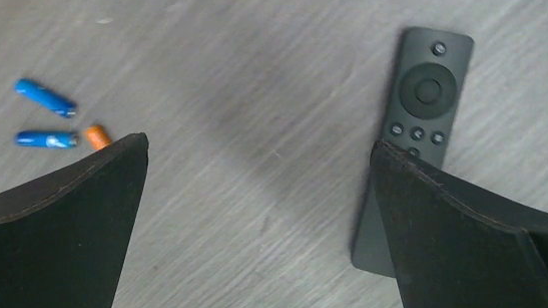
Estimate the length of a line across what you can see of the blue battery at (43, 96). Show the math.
Physical span ≈ 4.6 cm
Edges: (17, 82), (75, 113)
Span in the image = √((75 − 17)² + (113 − 82)²) = 66 px
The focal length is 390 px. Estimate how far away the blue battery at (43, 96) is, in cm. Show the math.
Depth = focal length × physical span ÷ span in the image = 390 × 4.6 ÷ 66 = 27.2 cm
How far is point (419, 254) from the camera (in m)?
0.105
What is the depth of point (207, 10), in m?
0.251
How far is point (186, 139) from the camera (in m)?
0.263
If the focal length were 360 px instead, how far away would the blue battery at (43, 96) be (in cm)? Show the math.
Depth = focal length × physical span ÷ span in the image = 360 × 4.6 ÷ 66 = 25.1 cm
